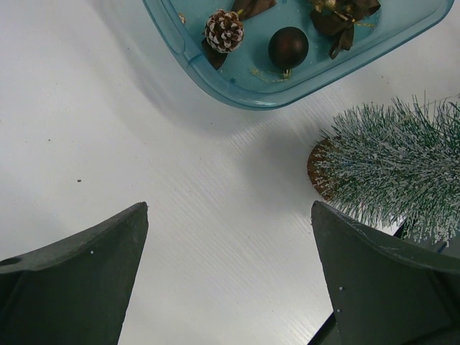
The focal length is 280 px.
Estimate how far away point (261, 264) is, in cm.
34.1
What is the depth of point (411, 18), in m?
0.37
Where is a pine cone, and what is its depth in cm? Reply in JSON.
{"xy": [224, 30], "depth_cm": 30.5}
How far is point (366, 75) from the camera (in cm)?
40.0
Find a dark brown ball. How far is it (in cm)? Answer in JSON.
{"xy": [288, 46], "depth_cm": 32.0}
